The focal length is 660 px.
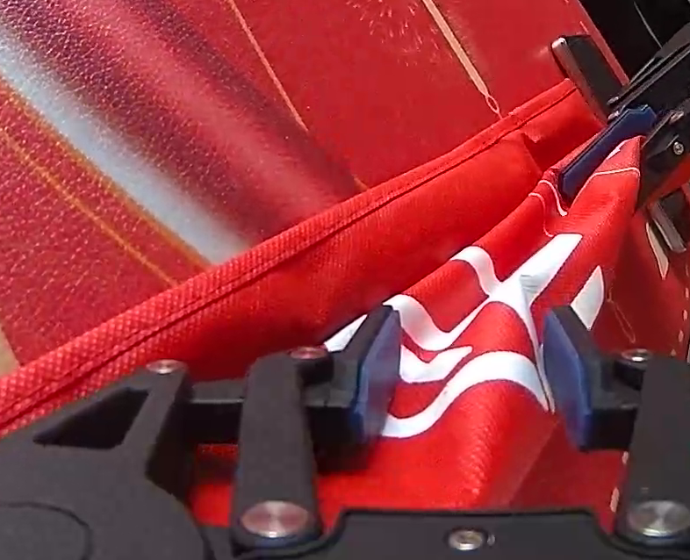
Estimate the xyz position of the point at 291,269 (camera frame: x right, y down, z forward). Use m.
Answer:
(-0.013, -0.002, 0.158)

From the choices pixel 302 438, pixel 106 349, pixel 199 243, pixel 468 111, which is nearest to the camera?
pixel 302 438

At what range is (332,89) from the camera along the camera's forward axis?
0.208 meters

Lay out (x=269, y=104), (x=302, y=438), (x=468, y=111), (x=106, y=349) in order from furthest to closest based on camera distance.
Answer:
(x=468, y=111), (x=269, y=104), (x=106, y=349), (x=302, y=438)

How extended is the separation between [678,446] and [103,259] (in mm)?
110

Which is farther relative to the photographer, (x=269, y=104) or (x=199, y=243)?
(x=269, y=104)

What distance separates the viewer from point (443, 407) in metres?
0.131

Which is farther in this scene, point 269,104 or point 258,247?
point 269,104

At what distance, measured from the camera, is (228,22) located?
18.4 cm

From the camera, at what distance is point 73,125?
13.5cm

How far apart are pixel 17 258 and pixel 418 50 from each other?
19.6 centimetres

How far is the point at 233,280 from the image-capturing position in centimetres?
14.3

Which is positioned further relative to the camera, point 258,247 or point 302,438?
point 258,247

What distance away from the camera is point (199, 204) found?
6.05 inches

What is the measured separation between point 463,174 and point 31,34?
0.155m

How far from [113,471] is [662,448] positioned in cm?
6.7

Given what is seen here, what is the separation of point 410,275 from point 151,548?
14.1 cm

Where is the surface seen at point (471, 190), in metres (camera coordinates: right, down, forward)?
(0.045, -0.032, 0.232)

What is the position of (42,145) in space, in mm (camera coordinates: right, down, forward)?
(-66, -26, 128)

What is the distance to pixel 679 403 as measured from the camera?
0.086m

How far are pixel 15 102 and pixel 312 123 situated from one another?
0.094 metres

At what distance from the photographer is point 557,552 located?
5.8cm

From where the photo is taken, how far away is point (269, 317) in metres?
0.147
